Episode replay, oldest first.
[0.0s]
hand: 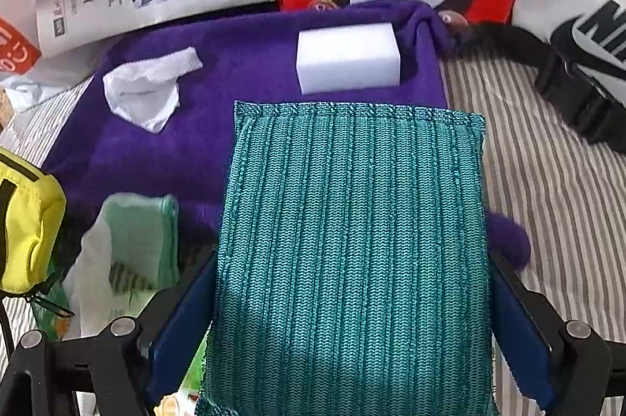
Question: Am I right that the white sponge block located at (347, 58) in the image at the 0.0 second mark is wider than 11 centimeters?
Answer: no

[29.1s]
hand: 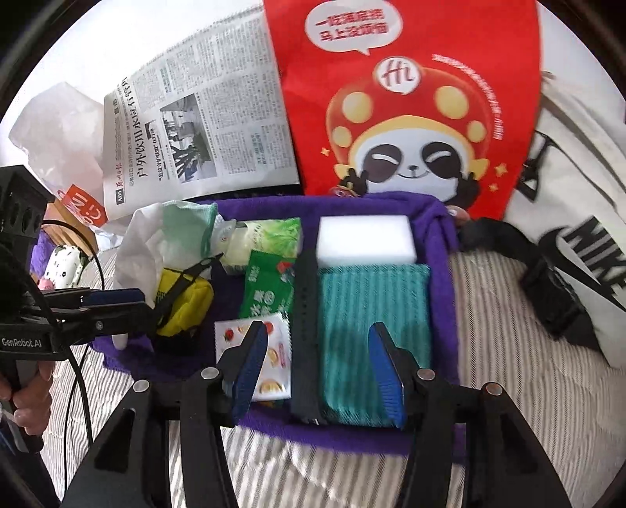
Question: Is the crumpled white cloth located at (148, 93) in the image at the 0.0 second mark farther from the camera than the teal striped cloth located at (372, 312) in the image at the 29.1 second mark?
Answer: yes

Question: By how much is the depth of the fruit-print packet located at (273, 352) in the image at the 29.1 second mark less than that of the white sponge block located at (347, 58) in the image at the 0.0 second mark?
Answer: 10.3 centimeters

